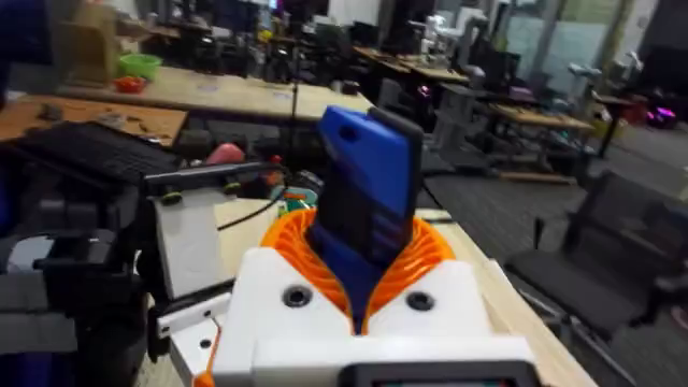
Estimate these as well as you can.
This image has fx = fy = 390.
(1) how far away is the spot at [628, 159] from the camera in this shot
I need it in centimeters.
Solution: It's roughly 462.1 centimeters from the lens.
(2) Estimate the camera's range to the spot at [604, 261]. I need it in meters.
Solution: About 1.872 meters from the camera.
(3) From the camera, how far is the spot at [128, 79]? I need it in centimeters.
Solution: Roughly 199.0 centimeters from the viewpoint.
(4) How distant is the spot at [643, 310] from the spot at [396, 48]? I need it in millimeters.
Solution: About 4567 millimeters, straight-line.
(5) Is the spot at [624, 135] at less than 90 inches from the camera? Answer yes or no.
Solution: no
